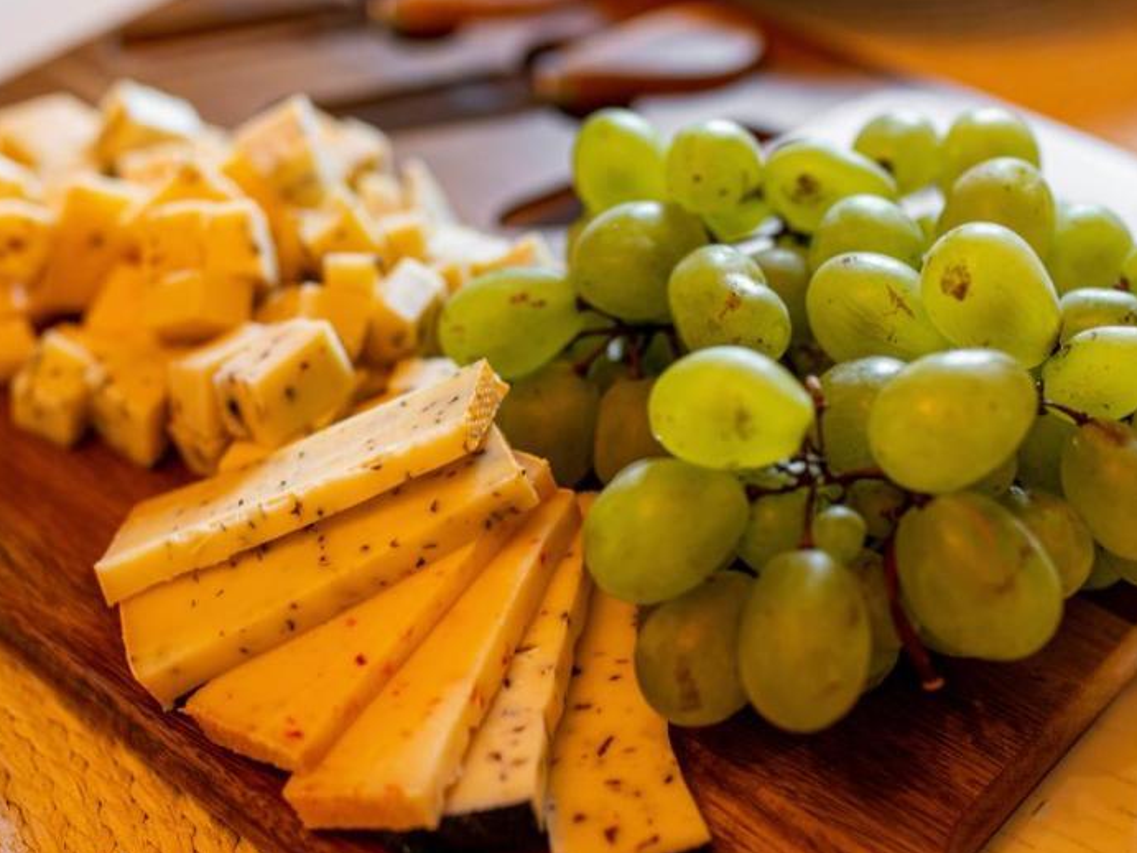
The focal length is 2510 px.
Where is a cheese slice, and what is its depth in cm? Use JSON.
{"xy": [292, 475], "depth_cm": 47.2}
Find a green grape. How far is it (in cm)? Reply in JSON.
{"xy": [805, 641], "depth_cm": 41.0}
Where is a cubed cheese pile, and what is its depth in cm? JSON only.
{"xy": [181, 267], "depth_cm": 52.2}
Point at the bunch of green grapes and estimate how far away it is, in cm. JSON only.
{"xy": [877, 399], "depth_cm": 42.0}
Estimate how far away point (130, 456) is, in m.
0.52
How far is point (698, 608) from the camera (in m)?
0.43
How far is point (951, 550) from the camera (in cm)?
41.0
